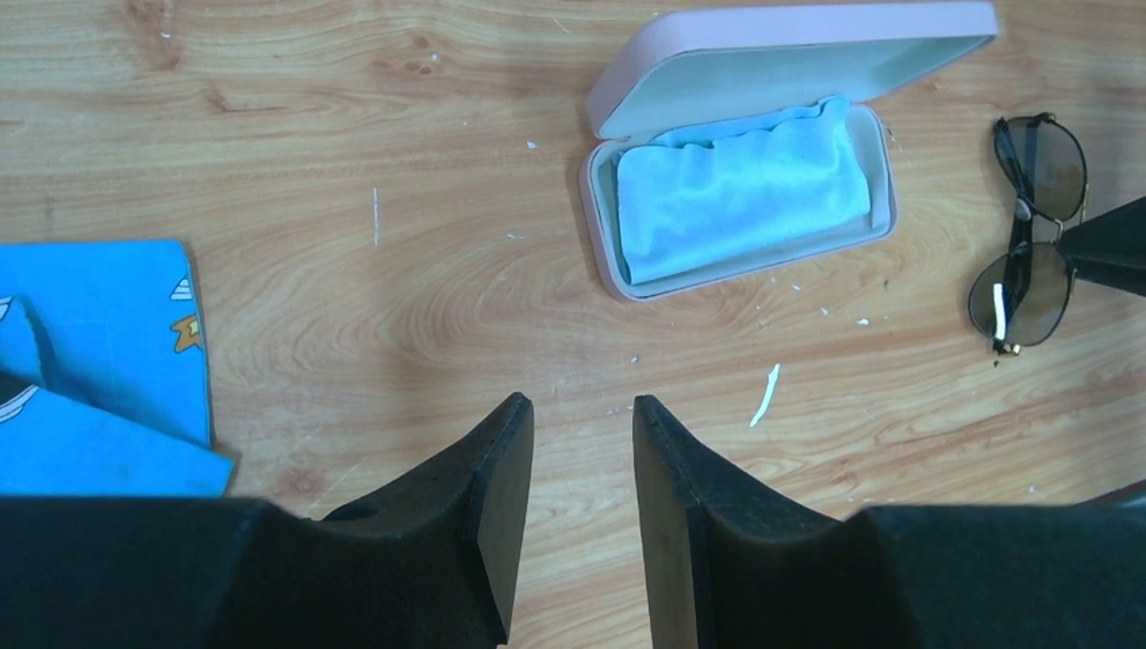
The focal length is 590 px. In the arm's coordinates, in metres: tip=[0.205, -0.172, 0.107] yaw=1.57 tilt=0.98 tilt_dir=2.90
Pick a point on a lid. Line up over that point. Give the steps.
Lid: pixel (769, 77)
Spot straight below the gripper: (502, 388)
Gap right in the picture ≈ 0.091 m
Gap up in the picture ≈ 0.124 m
Picture right, in the arm's axes = (cos(yaw), sin(yaw)) = (cos(1.57), sin(1.57)) = (0.001, 1.000)
Picture up, in the arm's axes = (-sin(yaw), cos(yaw)) = (-1.000, 0.001)
Move = gap right × picture right + gap up × picture up = 0.091 × (0.001, 1.000) + 0.124 × (-1.000, 0.001) = (-0.124, 0.091) m
Goal = tip + move = (0.205, -0.172) + (-0.124, 0.091) = (0.081, -0.081) m
Distance to move = √((-0.124)² + 0.091²) = 0.154 m
Lined up to begin with (within 0.02 m)? 0.154 ≥ 0.02, so no
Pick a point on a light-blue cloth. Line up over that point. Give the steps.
Light-blue cloth: pixel (738, 185)
Spot straight below the gripper: (502, 388)
Gap right in the picture ≈ 0.103 m
Gap up in the picture ≈ 0.094 m
Picture right, in the arm's axes = (cos(yaw), sin(yaw)) = (cos(1.57), sin(1.57)) = (0.001, 1.000)
Picture up, in the arm's axes = (-sin(yaw), cos(yaw)) = (-1.000, 0.001)
Move = gap right × picture right + gap up × picture up = 0.103 × (0.001, 1.000) + 0.094 × (-1.000, 0.001) = (-0.094, 0.103) m
Goal = tip + move = (0.205, -0.172) + (-0.094, 0.103) = (0.111, -0.069) m
Distance to move = √((-0.094)² + 0.103²) = 0.139 m
Lined up to begin with (within 0.02 m)? 0.139 ≥ 0.02, so no
